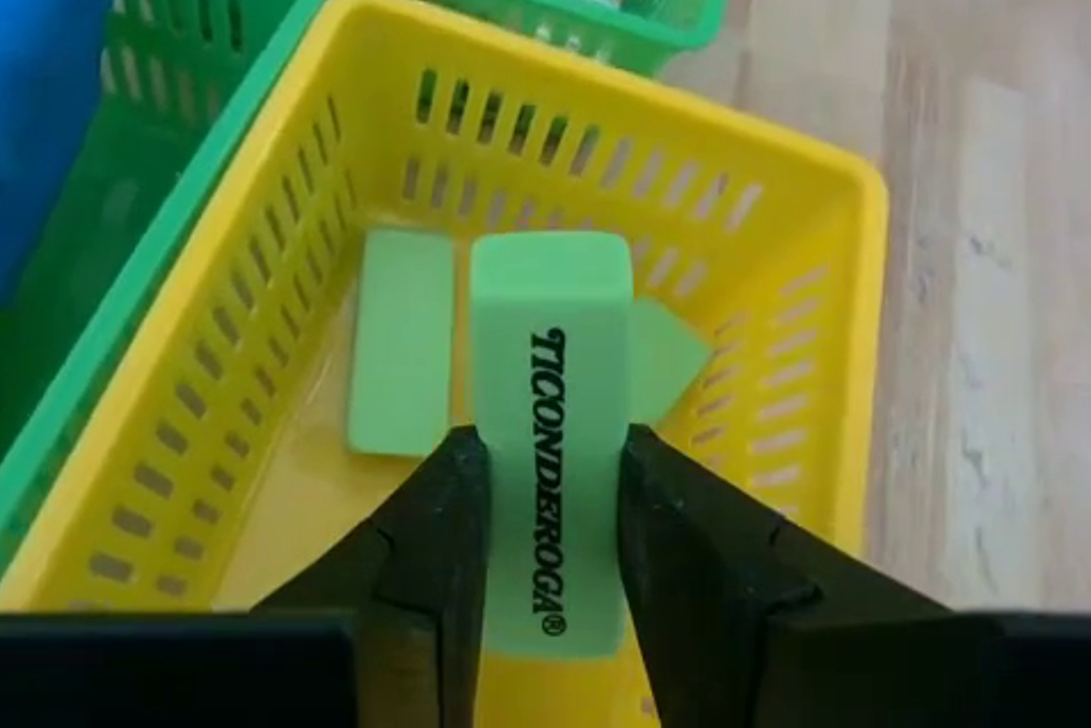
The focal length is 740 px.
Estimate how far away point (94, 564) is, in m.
0.110
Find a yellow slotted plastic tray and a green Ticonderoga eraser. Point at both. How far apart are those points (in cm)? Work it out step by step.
Yellow slotted plastic tray: pixel (447, 129), depth: about 15.8 cm
Green Ticonderoga eraser: pixel (547, 278), depth: about 9.4 cm
Gap in the image plane: about 3.9 cm
Depth gap = 15.8 - 9.4 = 6.4 cm
Total distance = sqrt(gap in the image plane^2 + depth gap^2) = sqrt(3.9^2 + 6.4^2) = 7.5 cm
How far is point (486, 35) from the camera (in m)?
0.138
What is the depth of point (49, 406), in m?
0.103
